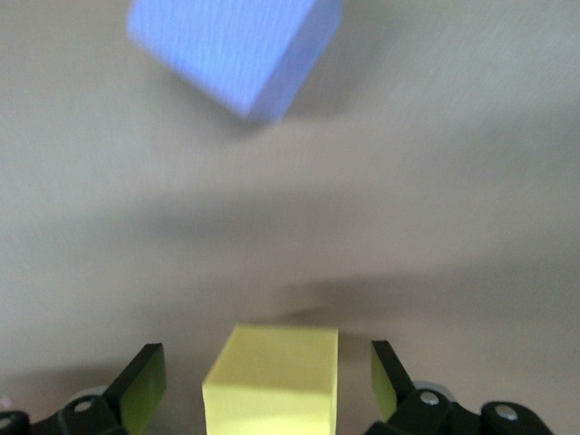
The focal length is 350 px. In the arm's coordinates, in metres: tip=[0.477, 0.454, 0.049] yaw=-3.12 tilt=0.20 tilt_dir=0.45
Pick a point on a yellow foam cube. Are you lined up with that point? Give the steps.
Yellow foam cube: pixel (270, 382)
Where the gripper would land: (289, 300)
Gap right in the picture ≈ 0.005 m, ignoring height (the point only appears left of the landing spot because of the viewpoint)
Gap up in the picture ≈ -0.005 m
Picture right, in the arm's axes = (cos(yaw), sin(yaw)) = (cos(-3.12), sin(-3.12)) = (-1.000, -0.022)
Picture up, in the arm's axes = (-sin(yaw), cos(yaw)) = (0.022, -1.000)
Move = gap right × picture right + gap up × picture up = 0.005 × (-1.000, -0.022) + (-0.005) × (0.022, -1.000) = (-0.005, 0.005) m
Goal = tip + move = (0.477, 0.454) + (-0.005, 0.005) = (0.472, 0.459) m
Distance to move = √((-0.005)² + 0.005²) = 0.007 m
Lined up (within 0.02 m)? 0.007 < 0.02, so yes
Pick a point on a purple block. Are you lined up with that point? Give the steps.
Purple block: pixel (250, 52)
Where the gripper would land: (289, 300)
Gap right in the picture ≈ -0.002 m
Gap up in the picture ≈ 0.126 m
Picture right, in the arm's axes = (cos(yaw), sin(yaw)) = (cos(-3.12), sin(-3.12)) = (-1.000, -0.022)
Picture up, in the arm's axes = (-sin(yaw), cos(yaw)) = (0.022, -1.000)
Move = gap right × picture right + gap up × picture up = -0.002 × (-1.000, -0.022) + 0.126 × (0.022, -1.000) = (0.005, -0.126) m
Goal = tip + move = (0.477, 0.454) + (0.005, -0.126) = (0.482, 0.328) m
Distance to move = √(0.005² + (-0.126)²) = 0.126 m
Lined up (within 0.02 m)? 0.126 ≥ 0.02, so no
